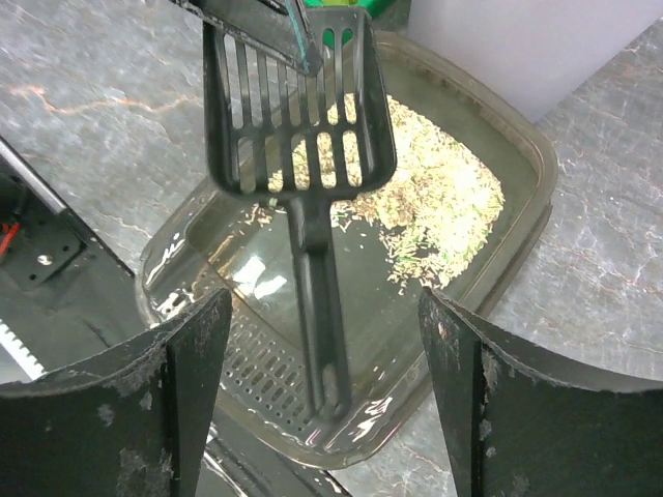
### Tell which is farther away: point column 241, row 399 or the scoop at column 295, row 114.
point column 241, row 399

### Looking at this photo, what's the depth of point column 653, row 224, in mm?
434

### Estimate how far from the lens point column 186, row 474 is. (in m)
0.106

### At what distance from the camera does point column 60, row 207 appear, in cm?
42.1

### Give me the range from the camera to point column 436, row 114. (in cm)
42.4

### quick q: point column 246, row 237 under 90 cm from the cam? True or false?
True.

